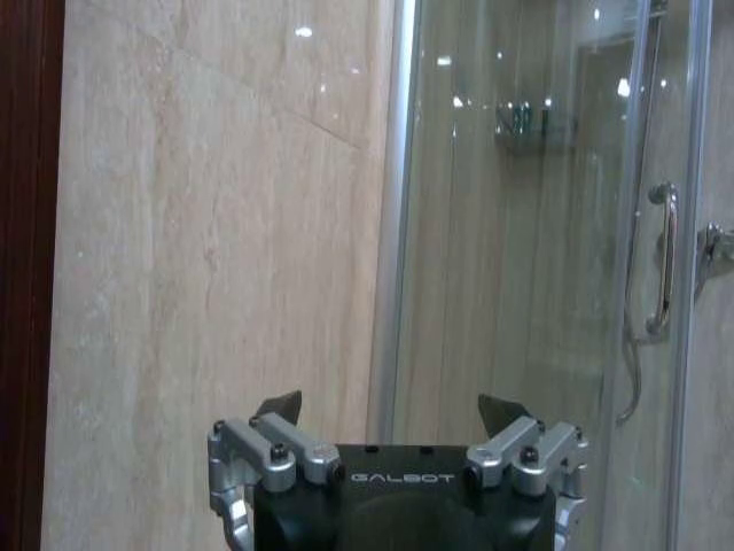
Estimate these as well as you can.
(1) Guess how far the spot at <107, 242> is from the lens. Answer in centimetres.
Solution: The camera is 34.2cm from the spot at <107, 242>.
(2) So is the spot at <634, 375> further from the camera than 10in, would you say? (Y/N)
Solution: Y
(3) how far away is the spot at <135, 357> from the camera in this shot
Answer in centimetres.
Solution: 36.7cm, roughly.
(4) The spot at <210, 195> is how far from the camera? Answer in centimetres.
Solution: 42.2cm, roughly.
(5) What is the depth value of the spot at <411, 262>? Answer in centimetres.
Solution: Close to 69.9cm.
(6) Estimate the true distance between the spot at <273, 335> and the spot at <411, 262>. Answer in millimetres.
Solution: 294mm
